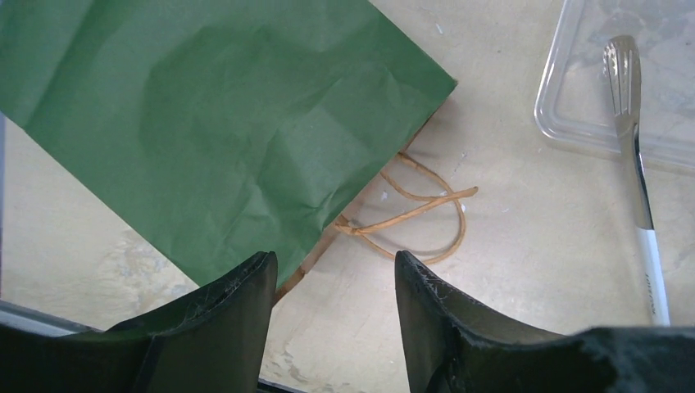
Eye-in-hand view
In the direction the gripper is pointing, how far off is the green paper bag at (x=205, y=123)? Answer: 3.8 inches
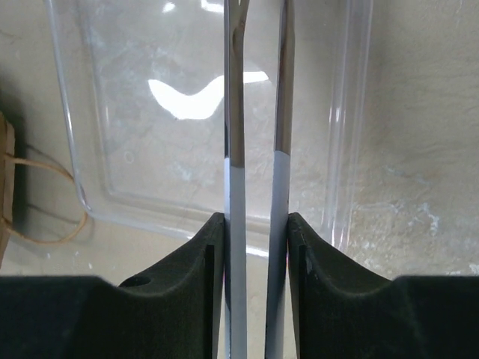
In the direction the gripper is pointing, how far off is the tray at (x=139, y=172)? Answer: 4.1 inches
